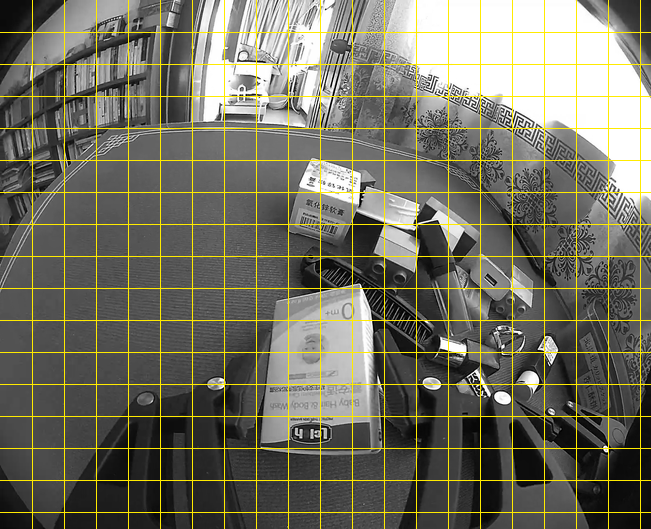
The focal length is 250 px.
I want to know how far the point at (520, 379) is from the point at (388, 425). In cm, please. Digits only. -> 12.3
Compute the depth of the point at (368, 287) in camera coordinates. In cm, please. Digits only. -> 16.3
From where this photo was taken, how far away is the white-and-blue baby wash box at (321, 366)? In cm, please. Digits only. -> 9.6
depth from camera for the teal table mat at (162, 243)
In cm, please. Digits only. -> 16.1
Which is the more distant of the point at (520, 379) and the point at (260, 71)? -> point at (260, 71)
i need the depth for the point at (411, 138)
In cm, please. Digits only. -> 56.0
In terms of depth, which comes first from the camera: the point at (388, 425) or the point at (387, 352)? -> point at (387, 352)
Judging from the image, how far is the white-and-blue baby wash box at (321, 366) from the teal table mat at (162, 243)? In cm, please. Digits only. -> 14.9
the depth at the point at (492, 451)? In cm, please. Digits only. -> 4.4
